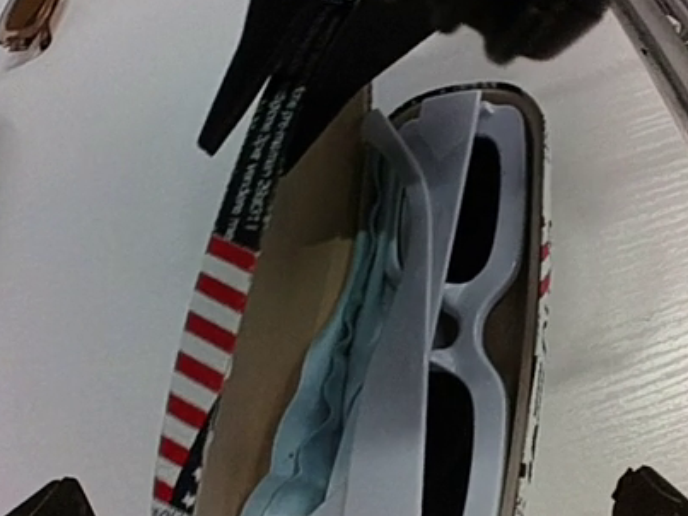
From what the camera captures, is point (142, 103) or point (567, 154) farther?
point (142, 103)

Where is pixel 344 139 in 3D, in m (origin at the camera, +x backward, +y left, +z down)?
(-0.160, 0.000, -0.033)

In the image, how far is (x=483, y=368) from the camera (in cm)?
14.1

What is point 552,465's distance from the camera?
0.14 meters

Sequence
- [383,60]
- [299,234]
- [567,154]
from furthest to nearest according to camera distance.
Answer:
[567,154] > [299,234] > [383,60]

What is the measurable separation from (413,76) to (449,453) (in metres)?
0.14

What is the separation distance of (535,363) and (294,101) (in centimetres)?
8.6

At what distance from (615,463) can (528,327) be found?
0.05 metres

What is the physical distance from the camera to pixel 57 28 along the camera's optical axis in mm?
360

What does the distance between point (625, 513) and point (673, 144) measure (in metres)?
0.12

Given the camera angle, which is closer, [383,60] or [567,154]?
[383,60]

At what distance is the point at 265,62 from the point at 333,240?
55 millimetres

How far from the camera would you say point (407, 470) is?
4.98 inches

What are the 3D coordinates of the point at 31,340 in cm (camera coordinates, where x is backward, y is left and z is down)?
(-24.3, 14.5, 4.0)

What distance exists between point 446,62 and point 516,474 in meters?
0.15

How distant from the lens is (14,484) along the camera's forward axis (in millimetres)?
215

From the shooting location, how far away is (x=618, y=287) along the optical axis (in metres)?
0.16

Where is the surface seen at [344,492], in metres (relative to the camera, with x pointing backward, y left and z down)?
(-0.132, 0.000, 0.056)

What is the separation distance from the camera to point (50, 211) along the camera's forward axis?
0.897 feet

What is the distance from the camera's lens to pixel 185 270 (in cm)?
22.1

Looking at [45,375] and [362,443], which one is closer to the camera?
[362,443]

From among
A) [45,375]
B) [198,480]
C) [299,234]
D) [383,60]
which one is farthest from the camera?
[45,375]

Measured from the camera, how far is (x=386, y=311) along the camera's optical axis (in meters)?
0.15
